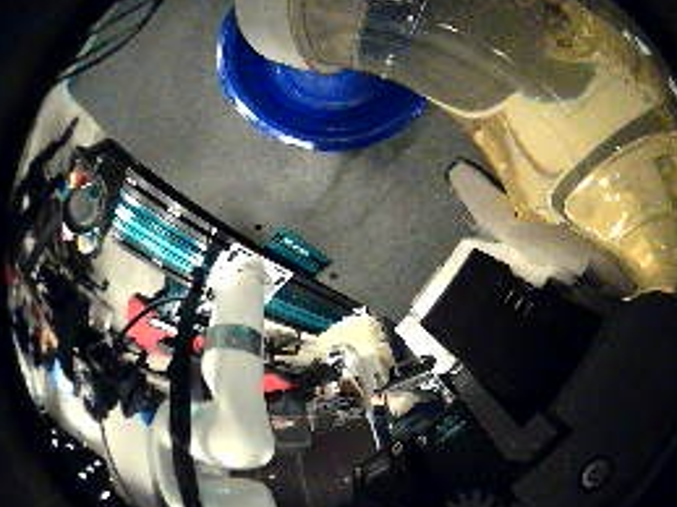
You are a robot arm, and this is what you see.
Tell me if the spot at pixel column 432, row 129 is nearer to the camera than 4 inches.
Answer: No
What distance separates the spot at pixel column 377, row 210 from the spot at pixel column 338, row 244? A rough figure will do. Tell me briefly.
Answer: Roughly 3 inches in a straight line.
camera to the spot at pixel column 362, row 296 distance pls
A rough figure will do. Tell me briefly.
Answer: Approximately 13 inches.
Between the spot at pixel column 437, row 184 and the spot at pixel column 380, row 262, which is nearer the lens? Tell me briefly.
Answer: The spot at pixel column 437, row 184 is in front.
I need to know if the spot at pixel column 338, row 244 is closer than 7 inches to the camera.
Answer: No
Which is closer to the camera if you compare the spot at pixel column 325, row 79 and the spot at pixel column 377, row 210? Tell me briefly.
Answer: The spot at pixel column 325, row 79 sits closer.
Find the real distance, not the image one, between the spot at pixel column 362, row 296 and the spot at pixel column 437, row 184. A rough figure will do. Tell me briefly.
Answer: Roughly 9 inches.
Based on this photo, what's the distance between the spot at pixel column 432, row 129 and the spot at pixel column 325, row 79? A rough figure will do. Tell me briefly.
Answer: The distance is about 5 inches.
